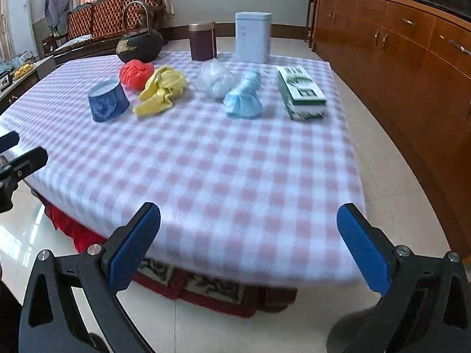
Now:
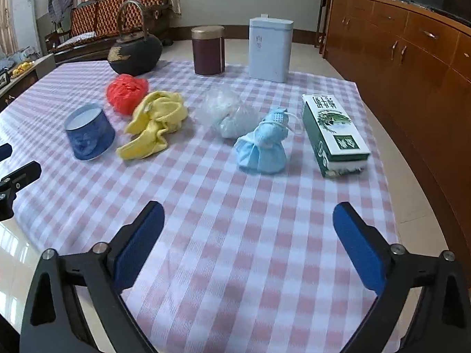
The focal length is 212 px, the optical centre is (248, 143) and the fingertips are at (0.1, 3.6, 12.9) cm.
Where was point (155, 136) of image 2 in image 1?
[163, 98]
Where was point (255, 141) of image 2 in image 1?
[237, 93]
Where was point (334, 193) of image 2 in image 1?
[300, 130]
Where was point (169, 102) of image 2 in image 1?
[173, 73]
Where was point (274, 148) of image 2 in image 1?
[251, 97]
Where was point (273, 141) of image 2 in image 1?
[250, 91]
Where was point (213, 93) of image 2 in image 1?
[207, 65]
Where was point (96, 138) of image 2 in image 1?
[115, 103]
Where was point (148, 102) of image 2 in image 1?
[157, 74]
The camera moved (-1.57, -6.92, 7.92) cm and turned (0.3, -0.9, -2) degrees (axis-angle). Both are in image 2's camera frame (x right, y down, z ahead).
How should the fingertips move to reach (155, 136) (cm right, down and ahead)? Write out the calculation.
In image 1: (163, 98)
Lens distortion: too large to triangulate
Estimated depth ≈ 25.1 cm
Right of the camera ≈ -11.9 cm
Down from the camera ≈ -0.9 cm
From the fingertips = (right, down, depth) - fingertips = (-11.9, -0.9, 25.1) - (0.1, 3.6, 12.9) = (-12.0, -4.5, 12.2) cm
Between the fingers? no
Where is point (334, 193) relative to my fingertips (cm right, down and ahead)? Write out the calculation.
In image 1: (300, 130)
Lens distortion: too large to triangulate
Estimated depth ≈ 21.2 cm
Right of the camera ≈ 9.4 cm
Down from the camera ≈ 5.5 cm
From the fingertips = (right, down, depth) - fingertips = (9.4, 5.5, 21.2) - (0.1, 3.6, 12.9) = (9.3, 1.9, 8.3) cm
Between the fingers? no
